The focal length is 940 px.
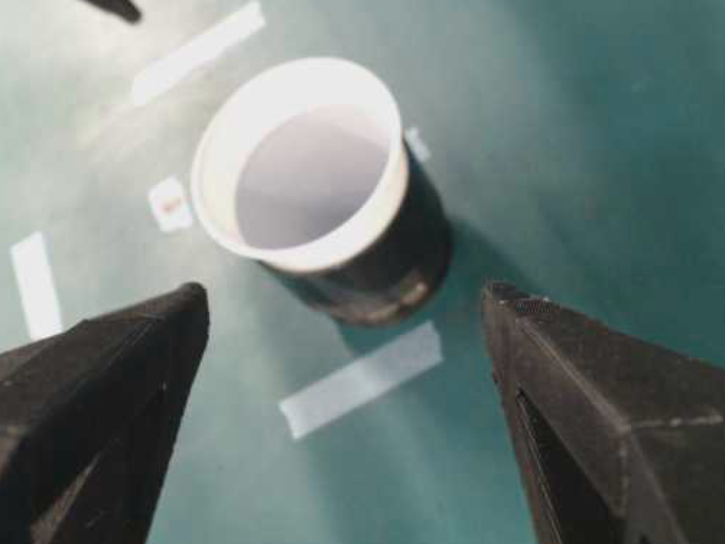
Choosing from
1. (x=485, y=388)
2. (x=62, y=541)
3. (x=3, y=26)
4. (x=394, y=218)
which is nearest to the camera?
(x=62, y=541)

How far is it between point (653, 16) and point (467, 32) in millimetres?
79

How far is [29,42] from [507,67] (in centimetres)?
28.8

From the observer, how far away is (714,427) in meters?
0.089

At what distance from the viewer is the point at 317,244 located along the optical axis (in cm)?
28.0

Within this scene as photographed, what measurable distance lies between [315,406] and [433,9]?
0.189 meters

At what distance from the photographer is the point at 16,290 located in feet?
1.516

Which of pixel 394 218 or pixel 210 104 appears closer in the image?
pixel 394 218

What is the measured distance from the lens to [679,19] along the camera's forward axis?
37.9 centimetres

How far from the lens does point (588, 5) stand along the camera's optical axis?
0.399 meters

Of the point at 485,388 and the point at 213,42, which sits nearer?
the point at 485,388

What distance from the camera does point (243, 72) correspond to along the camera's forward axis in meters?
0.460

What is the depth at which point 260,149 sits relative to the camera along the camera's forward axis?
344 millimetres

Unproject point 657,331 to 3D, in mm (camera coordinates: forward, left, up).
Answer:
(333, -104, -21)

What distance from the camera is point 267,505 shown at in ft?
1.199

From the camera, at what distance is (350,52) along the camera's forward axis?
0.438m

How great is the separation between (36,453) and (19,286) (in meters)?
0.395

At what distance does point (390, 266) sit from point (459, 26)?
14.8 centimetres

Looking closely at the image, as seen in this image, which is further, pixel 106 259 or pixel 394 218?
pixel 106 259

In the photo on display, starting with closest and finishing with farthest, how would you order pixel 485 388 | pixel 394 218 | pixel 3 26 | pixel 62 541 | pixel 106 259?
pixel 62 541 < pixel 394 218 < pixel 485 388 < pixel 106 259 < pixel 3 26

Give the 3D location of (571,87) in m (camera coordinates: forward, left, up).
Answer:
(0.386, -0.085, 0.076)

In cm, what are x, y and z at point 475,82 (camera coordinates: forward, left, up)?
(40.5, -4.9, 8.1)

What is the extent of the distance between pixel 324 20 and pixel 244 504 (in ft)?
0.756
